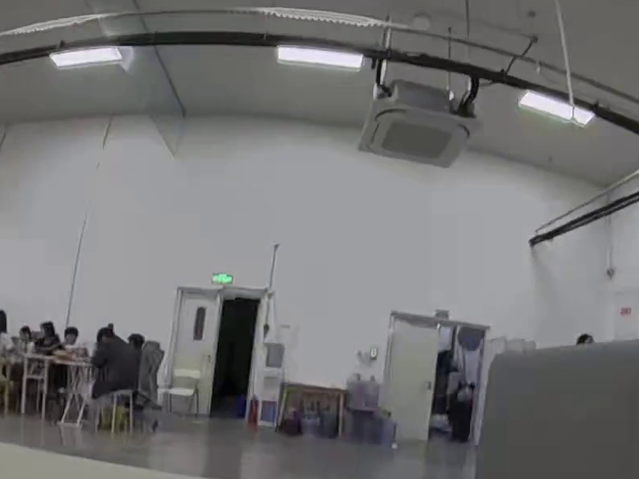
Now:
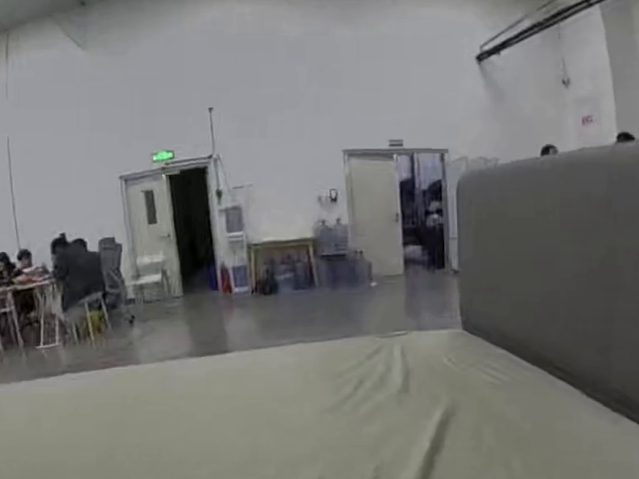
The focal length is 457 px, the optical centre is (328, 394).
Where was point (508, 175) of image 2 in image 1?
[541, 359]
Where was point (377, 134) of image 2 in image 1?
[426, 302]
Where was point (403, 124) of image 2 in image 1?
[451, 294]
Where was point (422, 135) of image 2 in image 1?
[467, 309]
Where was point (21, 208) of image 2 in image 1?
[79, 287]
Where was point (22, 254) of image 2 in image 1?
[69, 331]
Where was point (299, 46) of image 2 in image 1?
[369, 203]
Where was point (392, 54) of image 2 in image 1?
[453, 226]
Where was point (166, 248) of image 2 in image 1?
[205, 367]
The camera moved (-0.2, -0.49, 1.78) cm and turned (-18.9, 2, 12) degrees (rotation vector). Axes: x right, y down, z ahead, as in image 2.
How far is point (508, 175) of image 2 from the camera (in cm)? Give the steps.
Same point in image 1: (541, 359)
Lens distortion: too large to triangulate
Depth ≈ 100.8 cm
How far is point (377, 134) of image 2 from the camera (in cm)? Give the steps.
Same point in image 1: (426, 302)
Lens distortion: too large to triangulate
Depth ≈ 648.5 cm
